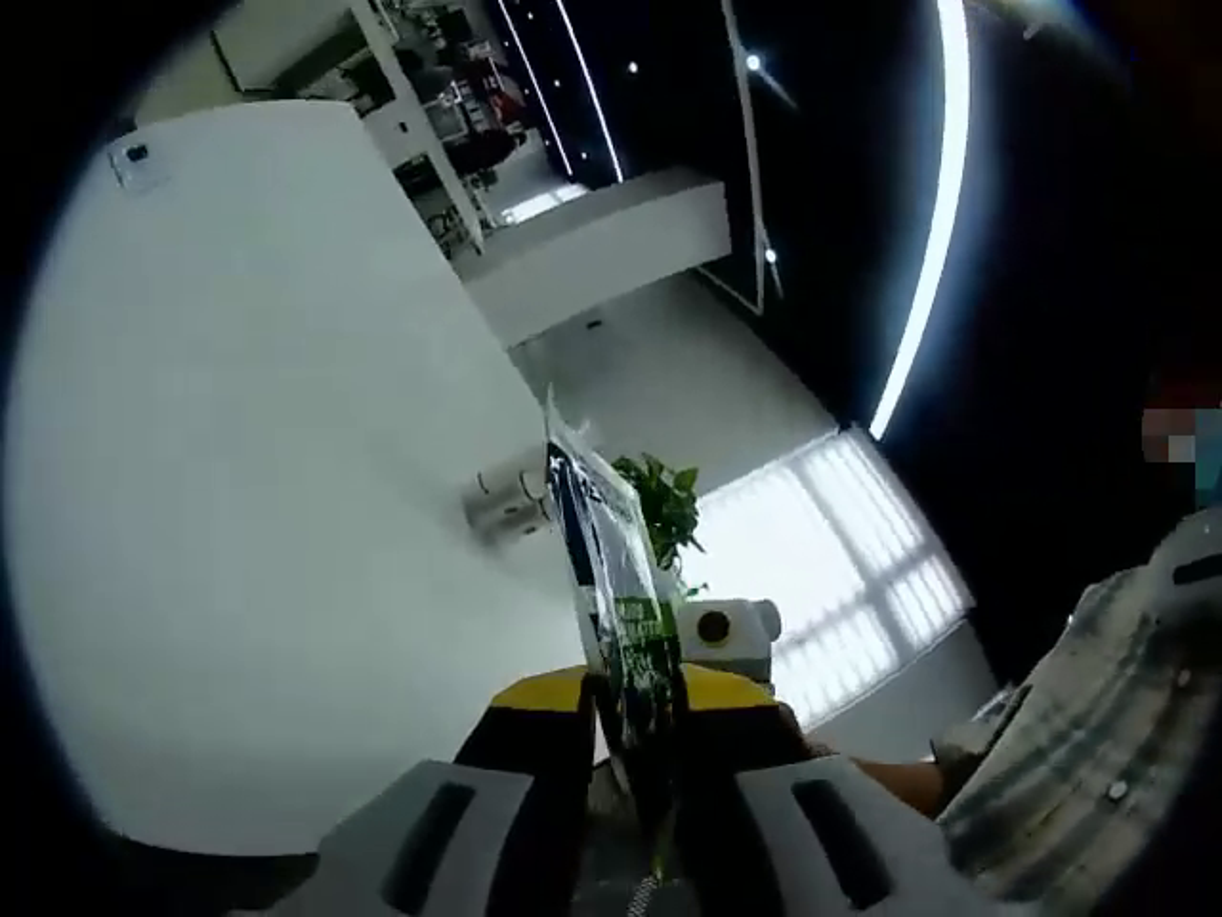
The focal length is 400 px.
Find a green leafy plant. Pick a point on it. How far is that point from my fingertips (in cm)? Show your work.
Where the fingertips would meet: pixel (622, 638), depth ≈ 12.4 cm
Green leafy plant: pixel (659, 503), depth ≈ 120.1 cm
Ahead = object depth - fingertip depth = 120.1 - 12.4 = 107.7 cm
Right of the fingertips ≈ 9.1 cm
Down from the fingertips ≈ 1.0 cm
Straight-line distance = √(ahead² + right² + down²) = √(107.7² + 9.1² + 1.0²) = 108.1 cm
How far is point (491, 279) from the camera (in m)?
2.418
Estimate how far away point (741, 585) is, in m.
2.534
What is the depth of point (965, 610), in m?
2.020
